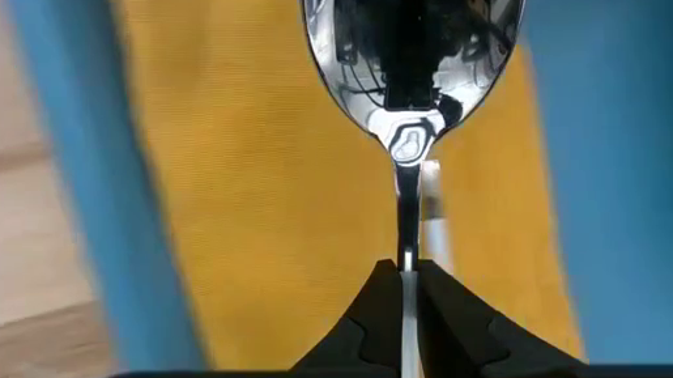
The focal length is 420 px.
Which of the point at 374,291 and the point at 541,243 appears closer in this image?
the point at 374,291

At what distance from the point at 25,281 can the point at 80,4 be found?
7.9 cm

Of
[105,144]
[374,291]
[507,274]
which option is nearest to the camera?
[374,291]

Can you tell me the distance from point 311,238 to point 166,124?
5.3 cm

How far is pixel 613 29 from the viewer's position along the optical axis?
0.471 ft

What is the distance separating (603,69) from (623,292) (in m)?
0.084

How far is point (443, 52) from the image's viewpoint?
0.292ft

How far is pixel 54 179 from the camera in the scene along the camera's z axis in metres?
0.124

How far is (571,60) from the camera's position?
0.142 meters

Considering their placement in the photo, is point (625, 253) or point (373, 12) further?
point (625, 253)

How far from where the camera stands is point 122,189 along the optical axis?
12.0 cm

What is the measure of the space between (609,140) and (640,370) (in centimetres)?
14.0

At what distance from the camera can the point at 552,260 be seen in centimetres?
14.2

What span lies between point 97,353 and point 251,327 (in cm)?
4.6

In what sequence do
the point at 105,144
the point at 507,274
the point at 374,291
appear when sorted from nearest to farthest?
the point at 374,291, the point at 105,144, the point at 507,274

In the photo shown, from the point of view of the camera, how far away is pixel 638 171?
0.150 meters

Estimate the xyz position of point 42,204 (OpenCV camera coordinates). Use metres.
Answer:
(-0.083, 0.005, 0.124)

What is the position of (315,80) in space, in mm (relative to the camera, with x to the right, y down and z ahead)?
(-6, -33, 129)

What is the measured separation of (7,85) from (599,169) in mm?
187

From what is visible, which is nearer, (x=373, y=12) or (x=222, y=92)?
(x=373, y=12)

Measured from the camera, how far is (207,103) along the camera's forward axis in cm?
12.5

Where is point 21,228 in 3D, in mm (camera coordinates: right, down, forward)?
(-89, 11, 124)

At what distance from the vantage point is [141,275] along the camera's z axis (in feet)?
0.398
